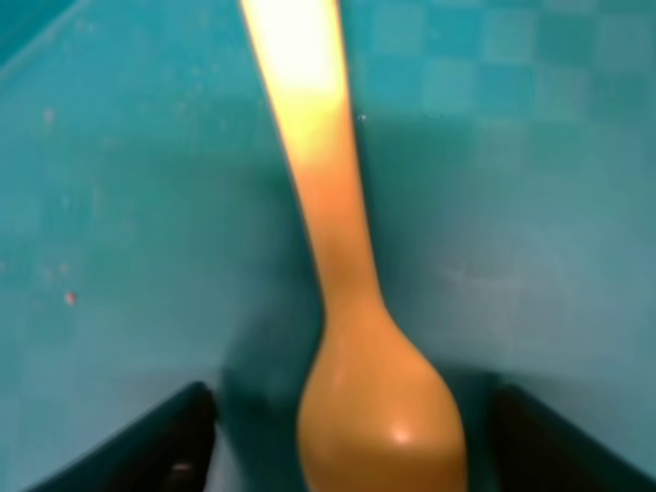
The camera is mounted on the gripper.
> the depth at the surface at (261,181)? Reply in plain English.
10.6 centimetres or so.
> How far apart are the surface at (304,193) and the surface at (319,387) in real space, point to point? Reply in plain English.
That's roughly 4.1 centimetres.
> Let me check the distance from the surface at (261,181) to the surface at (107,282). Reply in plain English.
My estimate is 4.5 centimetres.
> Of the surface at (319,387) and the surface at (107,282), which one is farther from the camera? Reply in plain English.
Probably the surface at (107,282).
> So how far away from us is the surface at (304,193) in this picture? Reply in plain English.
Maybe 9.7 centimetres.
